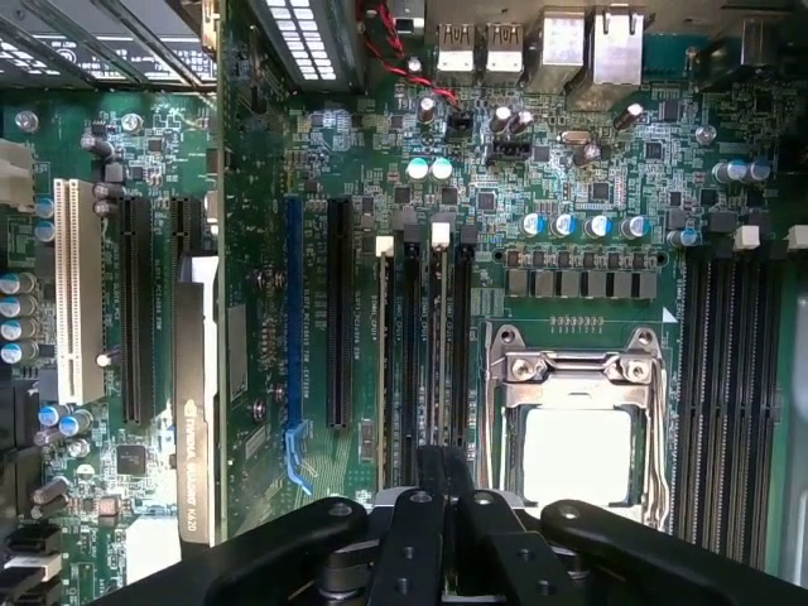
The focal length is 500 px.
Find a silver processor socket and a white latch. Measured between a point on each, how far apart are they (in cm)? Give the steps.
Silver processor socket: pixel (575, 434), depth ≈ 19.8 cm
White latch: pixel (439, 232), depth ≈ 18.1 cm
Offset across the image ≈ 9.6 cm
Depth offset = 19.8 - 18.1 = 1.7 cm
Distance = √(offset across the image² + depth offset²) = √(9.6² + 1.7²) = 9.7 cm
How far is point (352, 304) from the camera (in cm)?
20.0
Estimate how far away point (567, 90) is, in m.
0.190
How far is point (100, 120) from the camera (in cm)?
19.6
